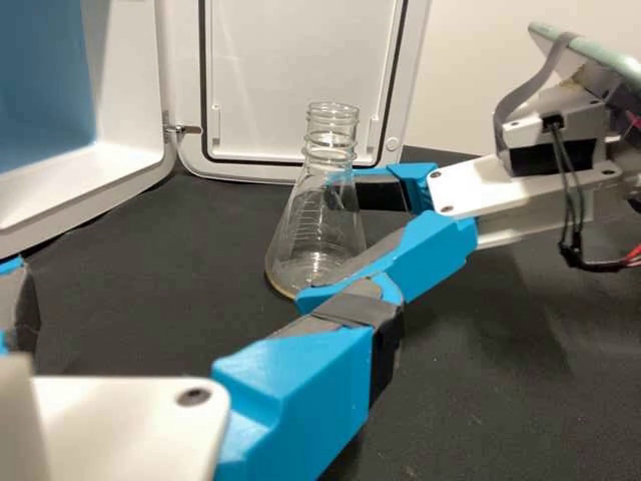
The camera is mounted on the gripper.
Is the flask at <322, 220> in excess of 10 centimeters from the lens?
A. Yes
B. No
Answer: A.
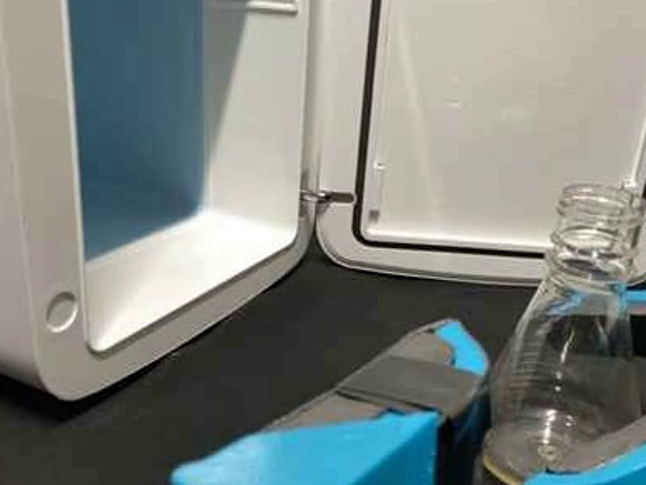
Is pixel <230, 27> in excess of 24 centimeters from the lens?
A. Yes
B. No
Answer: A.
